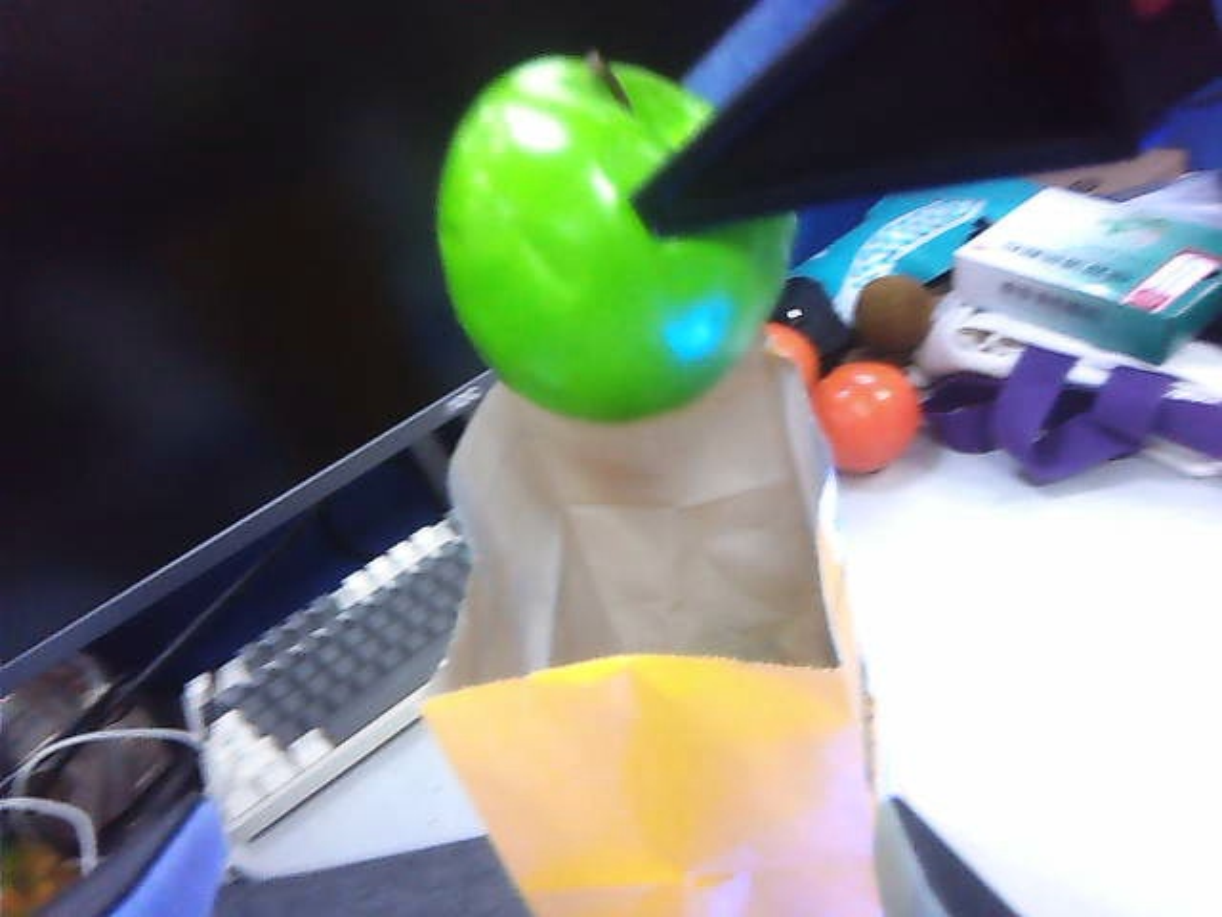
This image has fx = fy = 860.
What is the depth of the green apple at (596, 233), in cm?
17.9
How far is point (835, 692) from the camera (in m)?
0.182
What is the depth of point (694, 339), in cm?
17.7
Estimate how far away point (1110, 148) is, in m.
0.138
